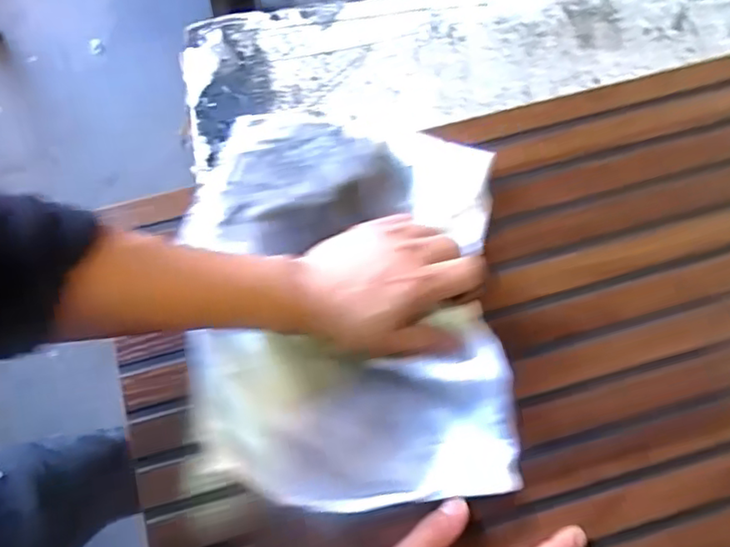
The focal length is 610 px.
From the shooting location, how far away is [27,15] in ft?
5.216

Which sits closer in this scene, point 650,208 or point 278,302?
point 278,302

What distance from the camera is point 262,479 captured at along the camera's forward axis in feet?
1.296

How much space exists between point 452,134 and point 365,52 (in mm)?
108

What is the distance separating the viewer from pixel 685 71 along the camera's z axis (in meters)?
0.502

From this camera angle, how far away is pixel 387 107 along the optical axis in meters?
0.492

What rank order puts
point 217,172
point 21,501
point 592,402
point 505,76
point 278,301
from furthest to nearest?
point 21,501
point 505,76
point 217,172
point 592,402
point 278,301

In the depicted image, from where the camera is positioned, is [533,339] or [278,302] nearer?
[278,302]

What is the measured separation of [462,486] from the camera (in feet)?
1.277

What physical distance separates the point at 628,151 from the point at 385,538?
337 mm

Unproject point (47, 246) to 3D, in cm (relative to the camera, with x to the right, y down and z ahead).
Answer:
(-16.2, -1.4, 31.4)

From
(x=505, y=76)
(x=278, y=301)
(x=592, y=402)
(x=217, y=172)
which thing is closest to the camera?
(x=278, y=301)

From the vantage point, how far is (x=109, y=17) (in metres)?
1.583

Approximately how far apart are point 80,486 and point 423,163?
51.4 centimetres

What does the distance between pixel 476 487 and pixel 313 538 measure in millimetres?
107

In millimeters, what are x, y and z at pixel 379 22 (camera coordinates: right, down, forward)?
(12, -213, 523)

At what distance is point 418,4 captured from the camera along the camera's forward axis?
0.529 metres

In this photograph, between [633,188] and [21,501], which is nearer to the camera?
[633,188]

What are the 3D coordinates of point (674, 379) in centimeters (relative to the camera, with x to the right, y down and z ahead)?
(21.3, 7.3, 42.4)

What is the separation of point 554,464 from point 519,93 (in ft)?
0.961

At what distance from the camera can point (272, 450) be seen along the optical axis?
399 mm

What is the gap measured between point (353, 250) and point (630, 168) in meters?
0.232

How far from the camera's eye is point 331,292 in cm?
38.6
